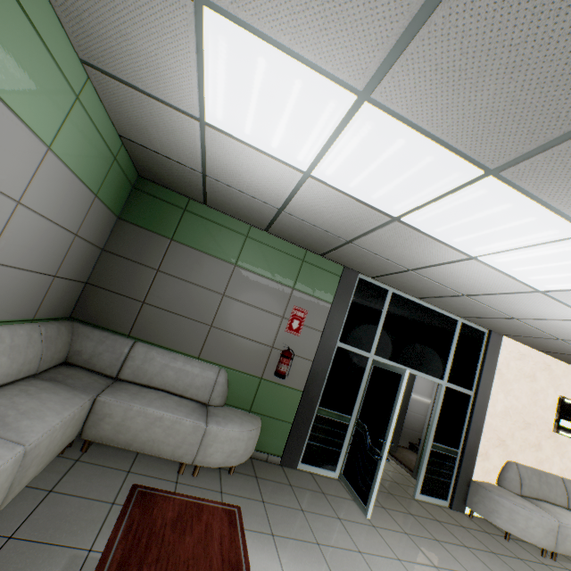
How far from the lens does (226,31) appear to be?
159 cm

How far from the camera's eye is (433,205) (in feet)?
8.00

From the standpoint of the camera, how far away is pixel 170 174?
3711mm

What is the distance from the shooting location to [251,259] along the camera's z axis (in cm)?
452

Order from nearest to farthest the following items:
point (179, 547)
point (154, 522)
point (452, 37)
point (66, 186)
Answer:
point (452, 37) → point (179, 547) → point (154, 522) → point (66, 186)

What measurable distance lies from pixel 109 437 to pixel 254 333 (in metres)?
2.16

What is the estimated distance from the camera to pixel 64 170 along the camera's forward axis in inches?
102

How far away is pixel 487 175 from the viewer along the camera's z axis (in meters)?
1.94

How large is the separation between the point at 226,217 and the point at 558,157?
12.4 ft

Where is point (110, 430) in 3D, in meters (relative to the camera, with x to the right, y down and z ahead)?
(-1.86, 1.54, 3.03)

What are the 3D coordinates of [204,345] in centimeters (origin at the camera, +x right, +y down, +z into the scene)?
(-120, 89, 423)

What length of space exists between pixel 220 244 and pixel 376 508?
4.46 metres

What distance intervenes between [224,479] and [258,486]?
44 cm

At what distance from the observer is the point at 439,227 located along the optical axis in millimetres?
2719

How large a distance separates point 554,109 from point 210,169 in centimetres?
286

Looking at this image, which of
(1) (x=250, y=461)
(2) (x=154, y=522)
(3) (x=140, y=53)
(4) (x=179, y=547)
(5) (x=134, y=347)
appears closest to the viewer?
(4) (x=179, y=547)

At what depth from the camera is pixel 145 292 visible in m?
4.08

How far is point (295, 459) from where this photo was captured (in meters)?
4.41

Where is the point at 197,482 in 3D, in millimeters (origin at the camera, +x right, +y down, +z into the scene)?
(-981, 2195, 3186)

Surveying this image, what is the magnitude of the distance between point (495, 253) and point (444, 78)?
6.78 ft

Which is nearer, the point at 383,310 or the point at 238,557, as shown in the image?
the point at 238,557

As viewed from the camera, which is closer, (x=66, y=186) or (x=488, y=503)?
(x=66, y=186)

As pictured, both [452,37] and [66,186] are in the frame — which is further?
[66,186]
